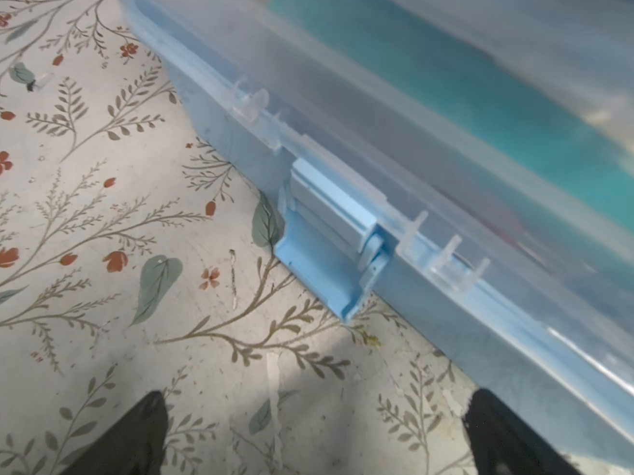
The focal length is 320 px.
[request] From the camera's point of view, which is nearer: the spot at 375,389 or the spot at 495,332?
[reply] The spot at 495,332.
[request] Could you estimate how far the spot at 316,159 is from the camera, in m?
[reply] 0.095 metres.
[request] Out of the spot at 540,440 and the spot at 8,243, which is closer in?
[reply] The spot at 540,440.
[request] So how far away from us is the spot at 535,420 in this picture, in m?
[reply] 0.119 metres.
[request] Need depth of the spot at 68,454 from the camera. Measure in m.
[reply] 0.135 metres.
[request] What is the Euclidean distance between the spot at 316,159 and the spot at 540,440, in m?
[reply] 0.083 metres.
